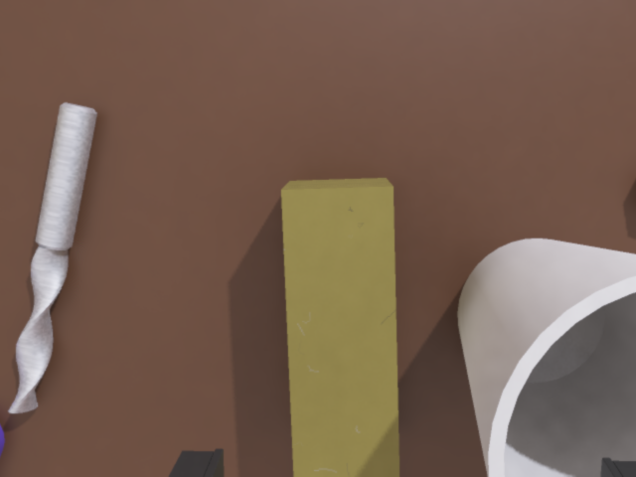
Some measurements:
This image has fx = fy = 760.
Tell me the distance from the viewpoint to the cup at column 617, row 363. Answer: 9.3 inches, roughly.
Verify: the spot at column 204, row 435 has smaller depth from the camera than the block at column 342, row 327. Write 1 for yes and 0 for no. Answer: 0
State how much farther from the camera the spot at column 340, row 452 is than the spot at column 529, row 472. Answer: Looks like 1.4 inches.
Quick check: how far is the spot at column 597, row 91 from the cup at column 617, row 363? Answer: It's about 3.5 inches.
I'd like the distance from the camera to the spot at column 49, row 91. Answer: Its depth is about 9.8 inches.
